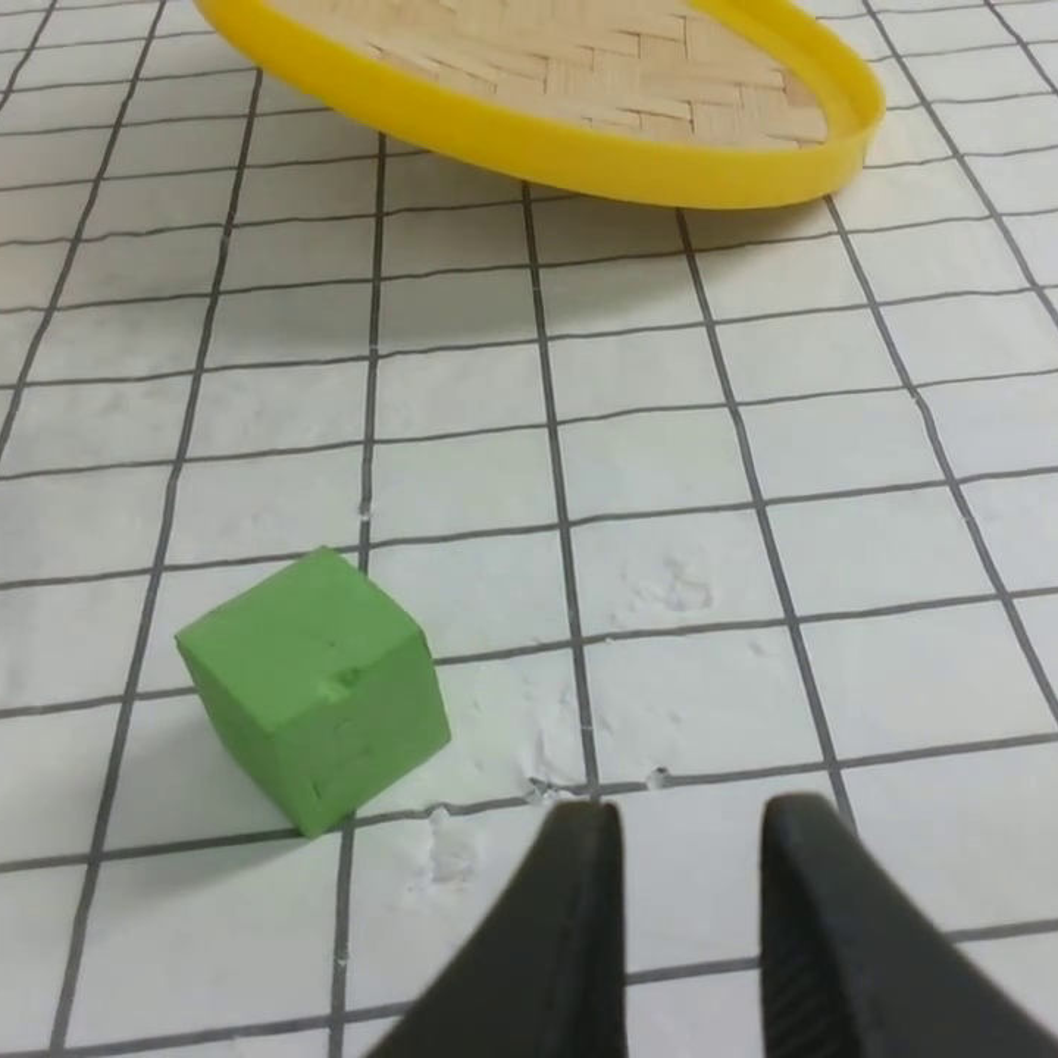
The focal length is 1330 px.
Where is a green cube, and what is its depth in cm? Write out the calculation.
Location: (306, 656)
Endpoints: (254, 586), (389, 785)
Apparent size = √((389 - 254)² + (785 - 586)²) = 240 px
Physical size ≈ 4.6 cm
Depth = focal length · physical size / apparent size = 1330 · 4.6 / 240 = 25.5 cm
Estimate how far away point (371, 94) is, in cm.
34.8
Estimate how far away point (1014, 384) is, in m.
0.344
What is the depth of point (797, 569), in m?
0.301
